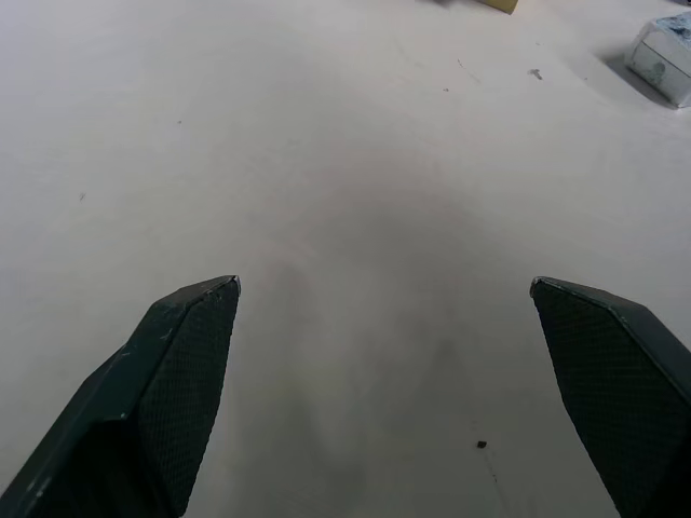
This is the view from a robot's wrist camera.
Seen from the camera, of the point at 672,18 and the point at 125,376 the further one is the point at 672,18.
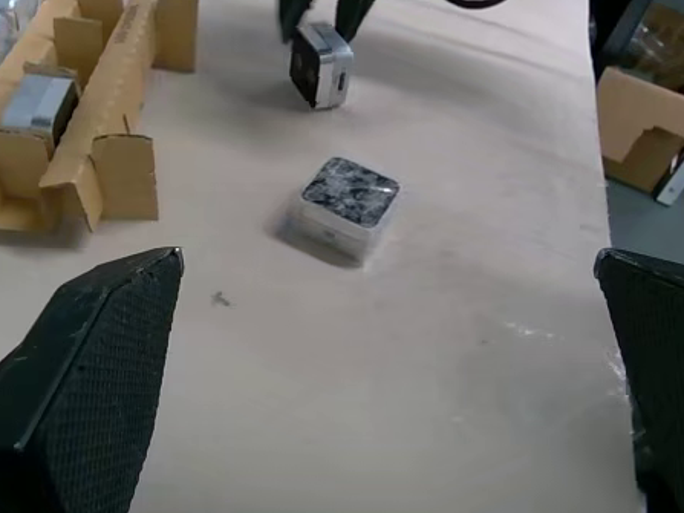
Seen from the camera, of the point at 81,74 and the point at 531,48 the further one is the point at 531,48.
